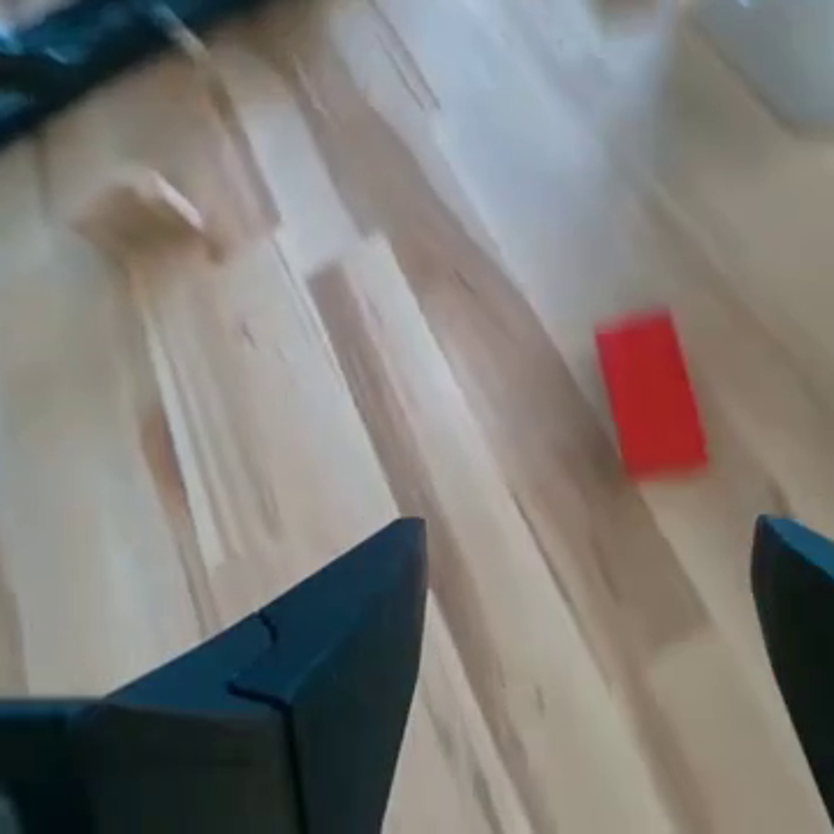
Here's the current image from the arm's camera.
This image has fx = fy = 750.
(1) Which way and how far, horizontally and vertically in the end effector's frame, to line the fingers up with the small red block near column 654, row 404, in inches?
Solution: 1.4 right, then 1.5 down
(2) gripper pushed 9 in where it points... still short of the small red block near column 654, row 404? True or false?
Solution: false
